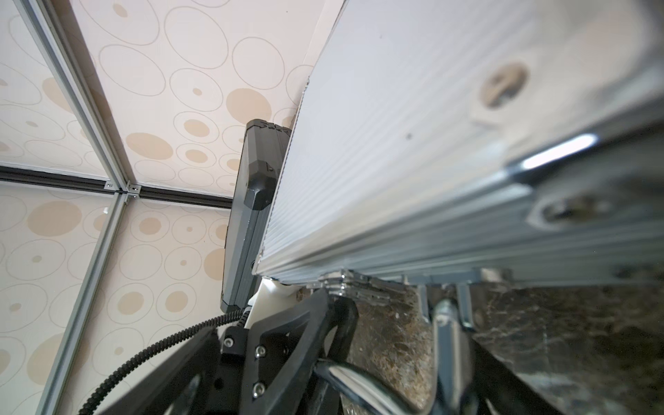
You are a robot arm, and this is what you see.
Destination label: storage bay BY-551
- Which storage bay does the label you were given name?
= BY-551
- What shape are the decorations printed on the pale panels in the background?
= Circles and ovals
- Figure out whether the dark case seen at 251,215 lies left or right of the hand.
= left
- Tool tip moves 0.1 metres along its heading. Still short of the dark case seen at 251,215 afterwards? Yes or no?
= yes
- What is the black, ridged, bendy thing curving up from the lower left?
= A corrugated hose or cable sleeve
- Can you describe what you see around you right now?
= A large silvery-white ribbed case with metal edging is very close to my camera, above a dark, mottled surface, with a dark grey case behind it. Black and shiny metal gripper parts and a black corrugated hose are at the bottom of the view. In the background are pale panels with a pattern of circles and ovals, divided by metal strips.
